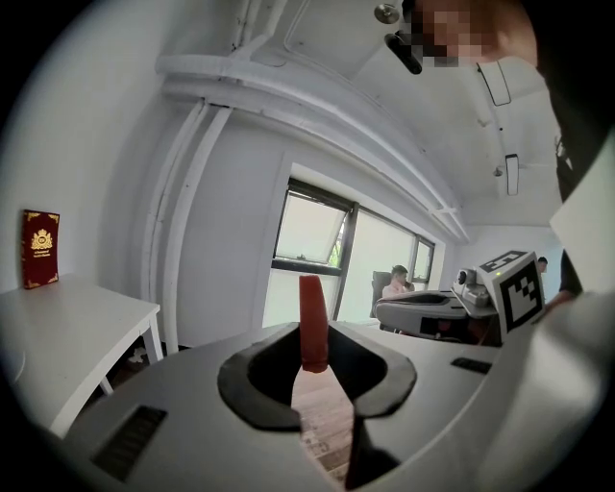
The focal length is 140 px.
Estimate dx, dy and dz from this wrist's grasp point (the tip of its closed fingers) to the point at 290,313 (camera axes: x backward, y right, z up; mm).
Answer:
(-1386, -214, -668)

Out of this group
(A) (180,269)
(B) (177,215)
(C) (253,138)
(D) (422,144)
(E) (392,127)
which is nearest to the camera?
(B) (177,215)

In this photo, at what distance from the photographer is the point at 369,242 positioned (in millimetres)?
1863

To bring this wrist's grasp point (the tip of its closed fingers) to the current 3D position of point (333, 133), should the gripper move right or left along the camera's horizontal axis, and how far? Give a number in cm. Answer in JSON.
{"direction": "right", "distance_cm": 17.2}

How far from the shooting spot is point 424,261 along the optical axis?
8.268ft

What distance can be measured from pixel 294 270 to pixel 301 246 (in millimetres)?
280

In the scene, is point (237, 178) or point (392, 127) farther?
point (392, 127)

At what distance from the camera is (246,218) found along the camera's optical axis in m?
0.980

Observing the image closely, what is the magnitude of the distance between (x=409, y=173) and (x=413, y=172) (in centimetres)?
16.6

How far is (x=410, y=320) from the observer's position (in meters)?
0.118

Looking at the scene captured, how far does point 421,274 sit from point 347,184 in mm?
2552

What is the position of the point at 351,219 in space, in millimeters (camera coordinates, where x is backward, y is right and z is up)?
(-1680, 498, 339)

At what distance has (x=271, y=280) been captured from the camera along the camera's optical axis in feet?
4.560

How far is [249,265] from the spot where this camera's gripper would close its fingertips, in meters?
1.014

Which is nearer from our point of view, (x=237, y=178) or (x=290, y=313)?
(x=237, y=178)

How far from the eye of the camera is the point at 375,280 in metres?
1.724

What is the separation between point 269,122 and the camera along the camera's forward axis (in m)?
0.894

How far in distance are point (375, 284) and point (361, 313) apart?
551 mm

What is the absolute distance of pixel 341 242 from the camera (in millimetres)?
1734

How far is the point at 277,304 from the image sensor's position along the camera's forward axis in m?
1.429

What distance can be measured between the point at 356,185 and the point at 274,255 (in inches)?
42.25

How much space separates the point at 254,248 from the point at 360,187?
3.887 feet

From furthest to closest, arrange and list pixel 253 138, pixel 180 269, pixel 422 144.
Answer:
pixel 422 144 → pixel 253 138 → pixel 180 269

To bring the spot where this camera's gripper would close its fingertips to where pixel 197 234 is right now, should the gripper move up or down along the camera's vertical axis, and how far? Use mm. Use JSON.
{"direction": "up", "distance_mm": 141}

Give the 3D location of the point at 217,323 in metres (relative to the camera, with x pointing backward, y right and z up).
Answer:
(-0.933, -0.707, -0.582)

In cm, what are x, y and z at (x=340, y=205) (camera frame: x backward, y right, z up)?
(-160.4, 35.6, 49.0)
